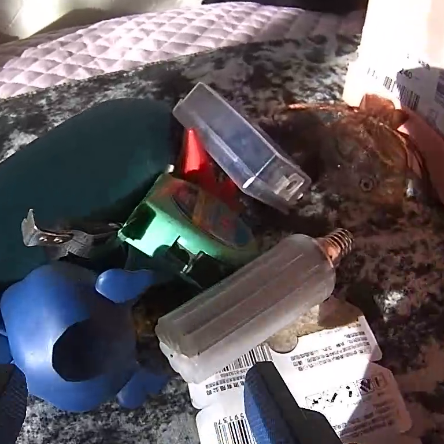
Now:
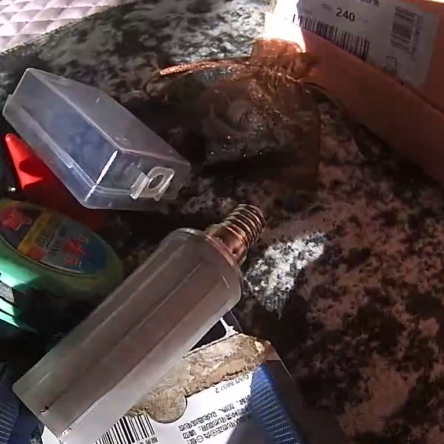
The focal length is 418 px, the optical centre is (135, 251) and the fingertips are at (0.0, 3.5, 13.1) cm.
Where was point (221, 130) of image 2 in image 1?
[334, 158]
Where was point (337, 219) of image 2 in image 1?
[411, 239]
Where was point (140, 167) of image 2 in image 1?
[284, 172]
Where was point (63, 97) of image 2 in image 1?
[232, 110]
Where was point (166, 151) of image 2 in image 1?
[296, 166]
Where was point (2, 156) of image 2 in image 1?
[171, 146]
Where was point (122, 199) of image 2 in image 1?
[267, 192]
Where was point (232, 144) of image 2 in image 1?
[341, 170]
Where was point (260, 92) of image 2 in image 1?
[365, 135]
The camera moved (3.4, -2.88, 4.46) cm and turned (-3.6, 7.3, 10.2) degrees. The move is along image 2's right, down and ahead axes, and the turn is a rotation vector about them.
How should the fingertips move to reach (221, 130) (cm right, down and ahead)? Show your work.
In image 1: (334, 158)
Lens distortion: too large to triangulate
Estimated depth ≈ 17.1 cm
Right of the camera ≈ 3.7 cm
Down from the camera ≈ -5.2 cm
Offset = (right, down, depth) - fingertips = (3.7, -5.2, 17.1) - (0.0, 3.5, 13.1) = (3.7, -8.7, 4.0) cm
Between the fingers? no
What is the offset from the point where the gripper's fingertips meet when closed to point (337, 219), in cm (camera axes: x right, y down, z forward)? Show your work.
In image 1: (411, 239)
Lens distortion: too large to triangulate
Estimated depth ≈ 15.7 cm
Right of the camera ≈ 8.3 cm
Down from the camera ≈ -1.3 cm
Offset = (right, down, depth) - fingertips = (8.3, -1.3, 15.7) - (0.0, 3.5, 13.1) = (8.3, -4.8, 2.6) cm
Between the fingers? no
